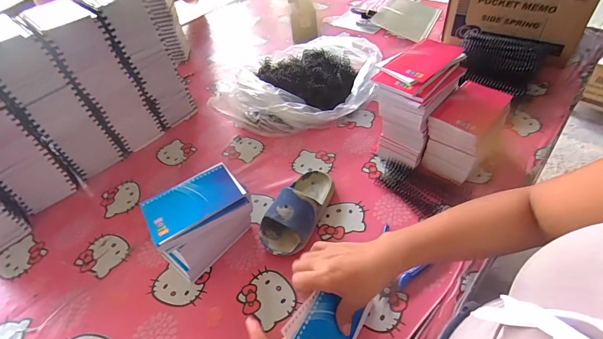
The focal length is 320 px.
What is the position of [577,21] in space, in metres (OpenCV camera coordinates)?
(0.606, -0.326, 0.711)

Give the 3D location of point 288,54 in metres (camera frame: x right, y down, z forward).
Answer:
(-0.034, -0.290, 0.819)

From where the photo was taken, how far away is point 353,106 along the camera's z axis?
695mm

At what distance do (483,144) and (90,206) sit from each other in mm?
722

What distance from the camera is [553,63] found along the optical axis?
76.0 cm

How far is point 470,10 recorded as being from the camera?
0.824 metres

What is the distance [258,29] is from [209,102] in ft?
2.053

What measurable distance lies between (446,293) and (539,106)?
19.39 inches

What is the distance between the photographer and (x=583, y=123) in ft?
5.801

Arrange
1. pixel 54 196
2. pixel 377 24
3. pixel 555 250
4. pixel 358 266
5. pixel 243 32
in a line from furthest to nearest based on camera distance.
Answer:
pixel 243 32 > pixel 377 24 > pixel 54 196 > pixel 358 266 > pixel 555 250

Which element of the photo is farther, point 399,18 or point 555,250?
point 399,18

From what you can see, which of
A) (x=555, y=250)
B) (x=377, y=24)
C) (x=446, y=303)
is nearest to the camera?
(x=555, y=250)

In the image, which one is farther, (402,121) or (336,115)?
(336,115)

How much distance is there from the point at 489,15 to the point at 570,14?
16.0cm

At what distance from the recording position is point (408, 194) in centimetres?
56.6

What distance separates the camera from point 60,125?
0.602m

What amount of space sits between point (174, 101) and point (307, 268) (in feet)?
1.803

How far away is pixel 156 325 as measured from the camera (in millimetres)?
465

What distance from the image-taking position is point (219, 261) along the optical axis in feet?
1.725

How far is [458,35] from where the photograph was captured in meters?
0.882

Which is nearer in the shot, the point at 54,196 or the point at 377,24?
the point at 54,196

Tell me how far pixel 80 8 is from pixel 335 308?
65.9 centimetres

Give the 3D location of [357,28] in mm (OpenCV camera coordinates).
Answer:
(188, -469, 1078)
